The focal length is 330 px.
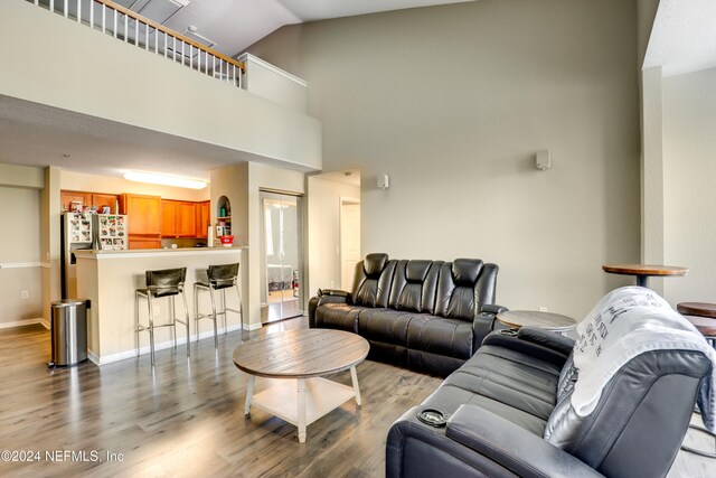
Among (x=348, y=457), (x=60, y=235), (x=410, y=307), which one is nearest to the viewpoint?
(x=348, y=457)

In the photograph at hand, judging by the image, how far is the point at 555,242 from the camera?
12.1 feet

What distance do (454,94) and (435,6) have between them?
126 centimetres

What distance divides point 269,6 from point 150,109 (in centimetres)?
309

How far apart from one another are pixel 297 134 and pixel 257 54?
2687mm

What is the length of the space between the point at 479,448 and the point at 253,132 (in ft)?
14.2

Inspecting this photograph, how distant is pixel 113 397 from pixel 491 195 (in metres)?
4.38

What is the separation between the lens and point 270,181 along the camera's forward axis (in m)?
5.12

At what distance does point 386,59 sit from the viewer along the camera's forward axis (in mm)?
4848

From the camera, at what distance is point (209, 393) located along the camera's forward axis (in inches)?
112

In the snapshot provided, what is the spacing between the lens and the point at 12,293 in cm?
516

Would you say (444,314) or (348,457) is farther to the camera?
(444,314)

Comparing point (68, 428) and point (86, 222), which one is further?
point (86, 222)

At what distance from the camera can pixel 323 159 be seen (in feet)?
18.0

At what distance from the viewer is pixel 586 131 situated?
11.5 feet

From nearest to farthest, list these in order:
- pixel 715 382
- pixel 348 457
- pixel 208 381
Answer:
pixel 715 382, pixel 348 457, pixel 208 381

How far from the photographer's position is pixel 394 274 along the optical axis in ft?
13.4

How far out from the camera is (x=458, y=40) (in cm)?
426

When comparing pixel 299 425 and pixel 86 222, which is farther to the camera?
pixel 86 222

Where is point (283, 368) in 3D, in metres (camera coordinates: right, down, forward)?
(-0.49, 0.85, 2.14)

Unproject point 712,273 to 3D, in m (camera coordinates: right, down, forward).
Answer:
(3.13, 0.31, 2.89)

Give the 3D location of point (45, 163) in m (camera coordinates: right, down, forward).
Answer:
(-4.66, -1.12, 4.88)

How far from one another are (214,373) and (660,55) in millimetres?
4893
